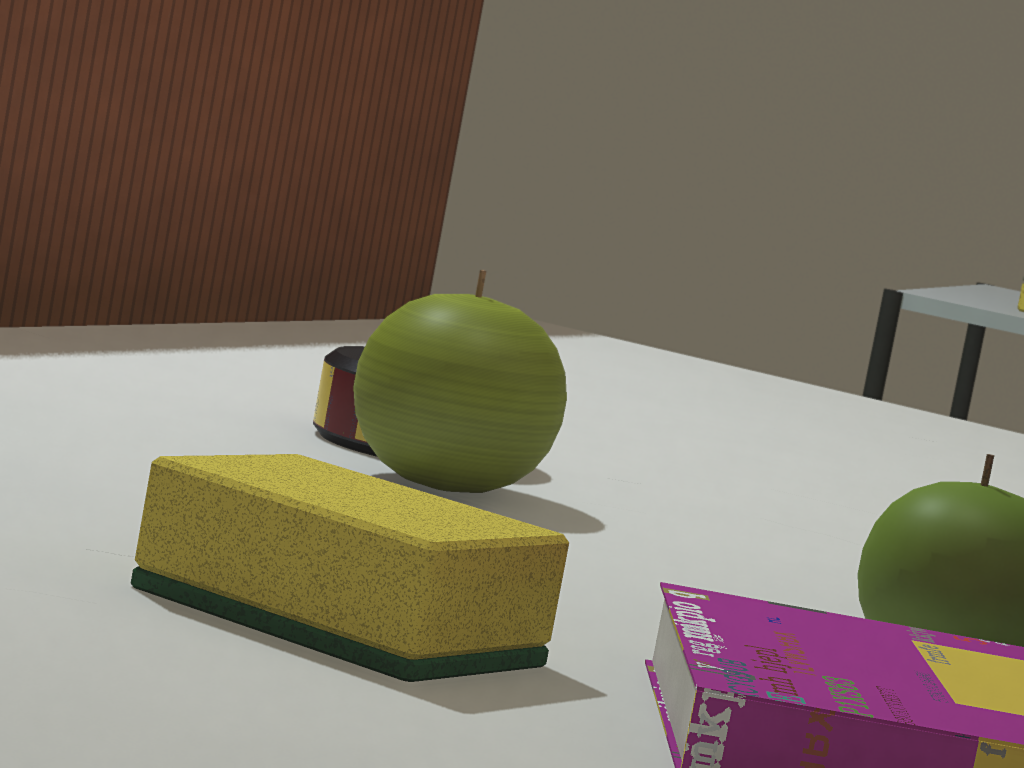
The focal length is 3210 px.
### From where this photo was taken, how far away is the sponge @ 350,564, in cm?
Approx. 88.2 centimetres.

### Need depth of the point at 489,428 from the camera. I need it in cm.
Approx. 117.6 centimetres.

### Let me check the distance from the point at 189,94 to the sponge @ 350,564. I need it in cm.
Approx. 81.9 centimetres.

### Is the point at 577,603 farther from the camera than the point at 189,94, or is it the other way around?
The point at 189,94.

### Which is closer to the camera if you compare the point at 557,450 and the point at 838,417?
The point at 557,450.

